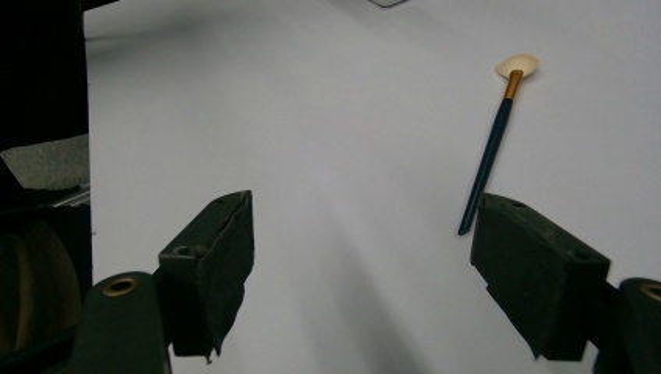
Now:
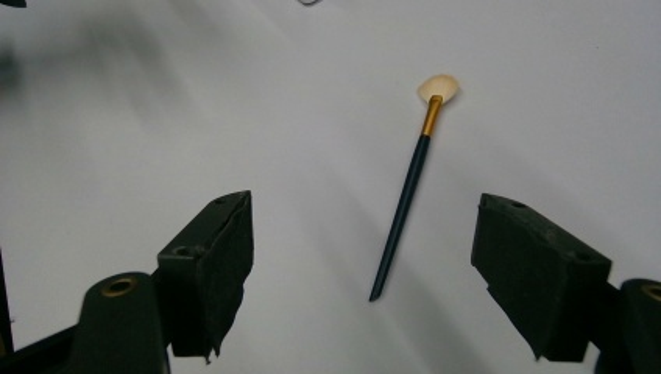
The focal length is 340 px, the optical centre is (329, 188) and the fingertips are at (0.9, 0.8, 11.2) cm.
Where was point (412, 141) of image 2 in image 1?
[492, 107]
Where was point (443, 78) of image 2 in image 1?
[524, 57]
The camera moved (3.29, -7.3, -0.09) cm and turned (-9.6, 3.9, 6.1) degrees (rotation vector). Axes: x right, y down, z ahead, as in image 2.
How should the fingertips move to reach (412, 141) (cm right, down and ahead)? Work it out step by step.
Match in image 1: (492, 107)
Lens distortion: small
With the camera's turn undone = (492, 107) rotated by (9.6, -3.9, -6.1) degrees = (460, 31)
Parallax in y = 31 - 141 = -110 px
Pixels from centre = 31 - 188 = -157 px
Depth = (focal length * move down - pixels from centre * move ahead) / parallax = (340 * (-7.3) - (-157) * (-0.09)) / (-110) = (-2482 - 14.13) / (-110) = -2496.13 / (-110) = 22.7 cm
Right of the camera = (x - centre x) * depth / focal length = (412 - 329) * 22.7 / 340 = 5.5 cm
Down from the camera = (y - centre y) * depth / focal length = (141 - 188) * 22.7 / 340 = -3.1 cm
From the fingertips = (right, down, depth) - fingertips = (5.5, -3.1, 22.7) - (0.9, 0.8, 11.2) = (4.6, -3.9, 11.5) cm
Is that point where the fingertips would close? no
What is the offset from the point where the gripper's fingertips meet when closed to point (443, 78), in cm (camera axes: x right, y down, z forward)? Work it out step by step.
Match in image 1: (524, 57)
Lens distortion: small
With the camera's turn undone = (524, 57) rotated by (9.6, -3.9, -6.1) degrees = (491, -28)
Parallax in y = -28 - 78 = -106 px
Pixels from centre = -28 - 188 = -216 px
Depth = (focal length * move down - pixels from centre * move ahead) / parallax = (340 * (-7.3) - (-216) * (-0.09)) / (-106) = (-2482 - 19.44) / (-106) = -2501.44 / (-106) = 23.6 cm
Right of the camera = (x - centre x) * depth / focal length = (443 - 329) * 23.6 / 340 = 7.9 cm
Down from the camera = (y - centre y) * depth / focal length = (78 - 188) * 23.6 / 340 = -7.6 cm
From the fingertips = (right, down, depth) - fingertips = (7.9, -7.6, 23.6) - (0.9, 0.8, 11.2) = (7.0, -8.4, 12.4) cm
Is that point where the fingertips would close? no
